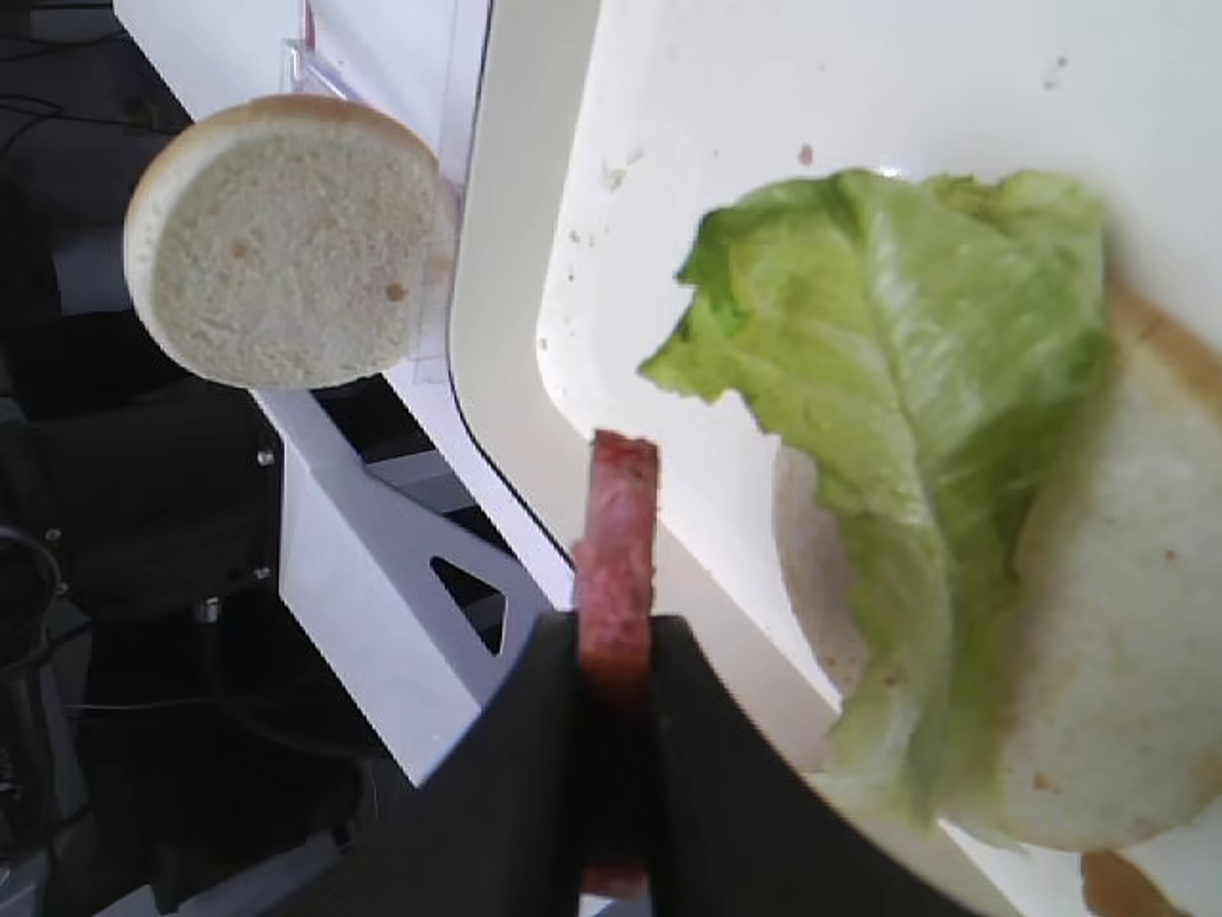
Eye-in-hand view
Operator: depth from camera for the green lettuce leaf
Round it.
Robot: 12 centimeters
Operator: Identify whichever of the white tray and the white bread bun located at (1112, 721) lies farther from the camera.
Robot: the white tray
